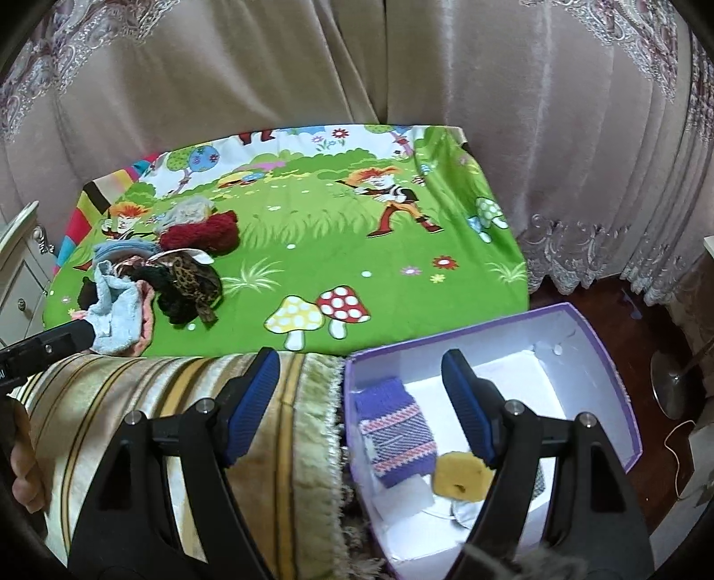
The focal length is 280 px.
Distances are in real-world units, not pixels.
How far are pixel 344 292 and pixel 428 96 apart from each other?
575mm

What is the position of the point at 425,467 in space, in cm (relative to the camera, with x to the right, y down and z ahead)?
(7.0, 20.9, 24.3)

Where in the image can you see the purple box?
[620,401]

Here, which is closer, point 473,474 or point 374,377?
point 473,474

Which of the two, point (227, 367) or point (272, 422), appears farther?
point (227, 367)

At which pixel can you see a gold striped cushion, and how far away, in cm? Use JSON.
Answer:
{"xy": [156, 401], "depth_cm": 14.6}

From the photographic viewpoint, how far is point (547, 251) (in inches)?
31.56

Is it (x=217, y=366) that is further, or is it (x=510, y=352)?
(x=510, y=352)

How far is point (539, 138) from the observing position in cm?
56.6

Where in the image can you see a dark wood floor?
[625, 304]

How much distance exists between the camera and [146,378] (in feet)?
0.547

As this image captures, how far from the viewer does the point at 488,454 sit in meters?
0.061

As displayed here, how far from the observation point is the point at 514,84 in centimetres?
46.2

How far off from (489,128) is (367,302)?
58.1cm

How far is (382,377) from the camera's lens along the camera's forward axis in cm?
29.7

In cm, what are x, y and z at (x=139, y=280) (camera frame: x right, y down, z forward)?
(-31.0, 0.5, 29.2)

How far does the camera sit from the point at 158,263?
0.322 m

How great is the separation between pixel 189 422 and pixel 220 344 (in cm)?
23.2

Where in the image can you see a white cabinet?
(17,263)

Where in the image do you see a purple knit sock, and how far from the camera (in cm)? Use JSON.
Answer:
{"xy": [396, 428], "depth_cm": 27.3}

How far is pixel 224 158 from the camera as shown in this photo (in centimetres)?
64.4

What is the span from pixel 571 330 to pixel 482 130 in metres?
0.537

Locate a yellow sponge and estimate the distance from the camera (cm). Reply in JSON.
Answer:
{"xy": [459, 480], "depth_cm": 21.4}
